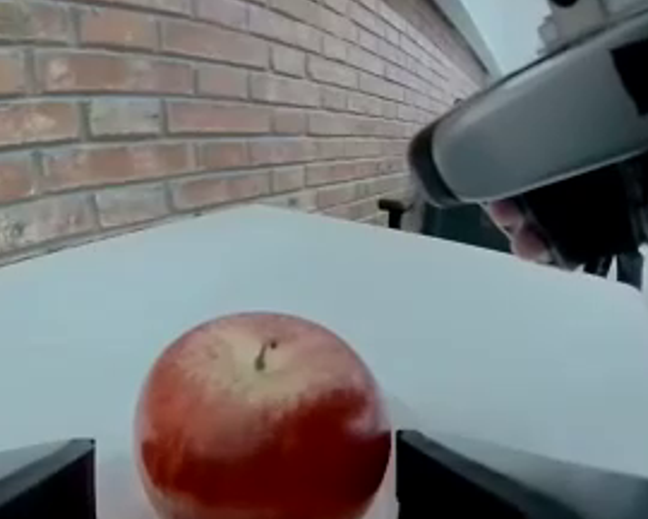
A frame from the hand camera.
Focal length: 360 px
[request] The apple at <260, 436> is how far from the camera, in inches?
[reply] The distance from the camera to the apple at <260, 436> is 3.0 inches.
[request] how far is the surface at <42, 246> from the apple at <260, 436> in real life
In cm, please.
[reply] The vector from the apple at <260, 436> to the surface at <42, 246> has a length of 40.9 centimeters.
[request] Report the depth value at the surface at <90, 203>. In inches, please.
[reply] The distance between the lens and the surface at <90, 203> is 15.1 inches.
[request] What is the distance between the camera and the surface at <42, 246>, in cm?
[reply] The surface at <42, 246> is at a depth of 33.9 centimeters.
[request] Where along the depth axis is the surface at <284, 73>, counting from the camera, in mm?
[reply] The surface at <284, 73> sits 651 millimeters from the camera.
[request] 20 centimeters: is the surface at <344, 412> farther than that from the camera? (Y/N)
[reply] N.
